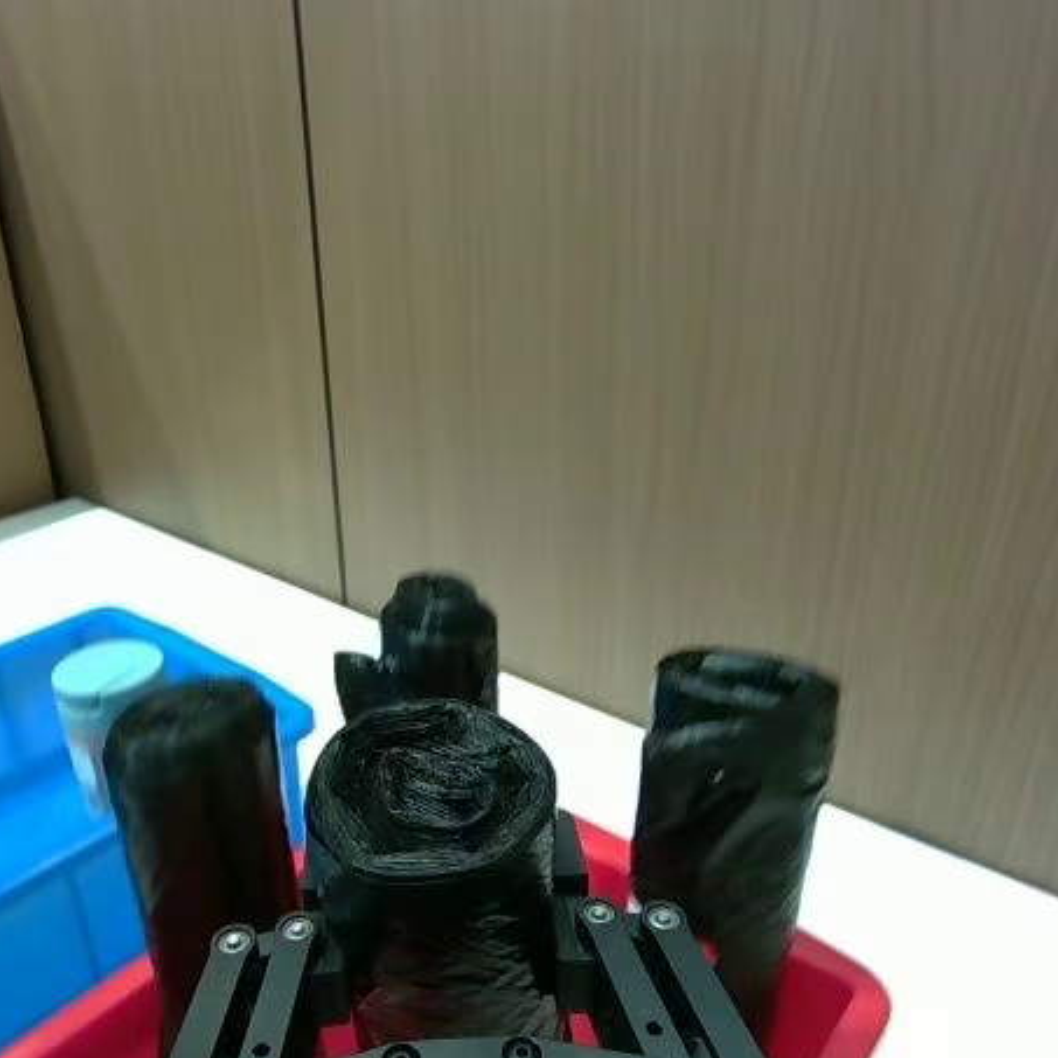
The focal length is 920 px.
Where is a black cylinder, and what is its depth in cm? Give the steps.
Position in the image: (428, 795)
Edge pixels: (314, 877), (550, 866)
Size in the image = √((550 − 314)² + (877 − 866)²) = 236 px
Physical size ≈ 3.5 cm
Depth = focal length × physical size / size in the image = 920 × 3.5 / 236 = 13.6 cm
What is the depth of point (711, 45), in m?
0.360
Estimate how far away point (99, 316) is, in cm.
72.7
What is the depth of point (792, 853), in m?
0.229
